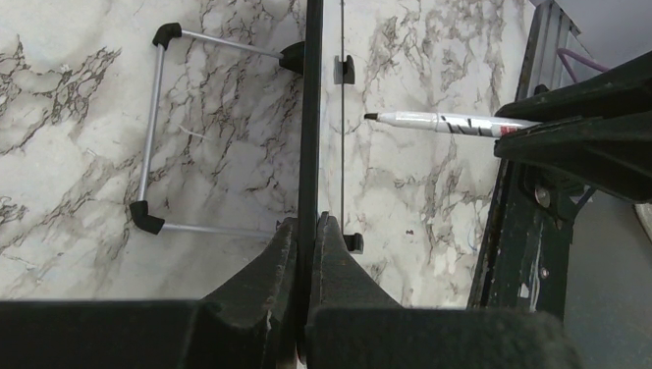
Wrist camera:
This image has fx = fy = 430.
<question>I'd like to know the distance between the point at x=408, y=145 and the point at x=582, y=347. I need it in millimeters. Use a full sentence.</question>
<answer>The vector from the point at x=408, y=145 to the point at x=582, y=347 has a length of 329 mm.</answer>
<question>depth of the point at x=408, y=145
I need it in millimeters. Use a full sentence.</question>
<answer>The point at x=408, y=145 has a depth from the camera of 434 mm.</answer>
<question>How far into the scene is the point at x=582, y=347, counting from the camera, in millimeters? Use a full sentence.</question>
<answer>From the lens, the point at x=582, y=347 is about 503 mm away.</answer>
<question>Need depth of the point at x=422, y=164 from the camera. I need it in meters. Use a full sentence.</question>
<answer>The estimated depth of the point at x=422, y=164 from the camera is 0.438 m.</answer>
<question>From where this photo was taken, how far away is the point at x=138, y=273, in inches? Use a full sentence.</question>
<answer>Along the camera's viewing axis, the point at x=138, y=273 is 10.6 in out.</answer>
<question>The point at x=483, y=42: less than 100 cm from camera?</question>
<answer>yes</answer>
